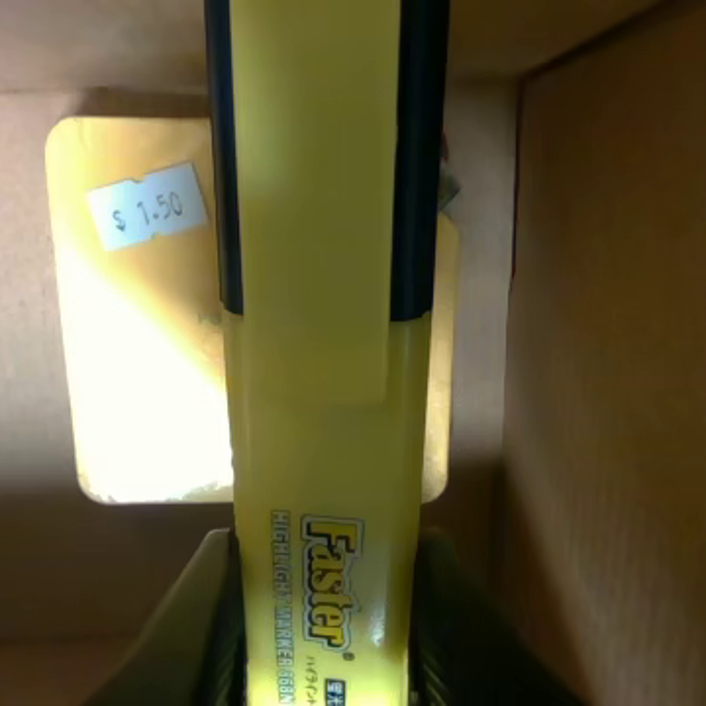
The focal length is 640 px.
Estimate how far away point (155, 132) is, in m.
0.12
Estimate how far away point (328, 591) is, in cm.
7.7
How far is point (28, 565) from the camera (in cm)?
15.4
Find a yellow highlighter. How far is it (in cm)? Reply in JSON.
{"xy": [324, 67], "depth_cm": 5.9}
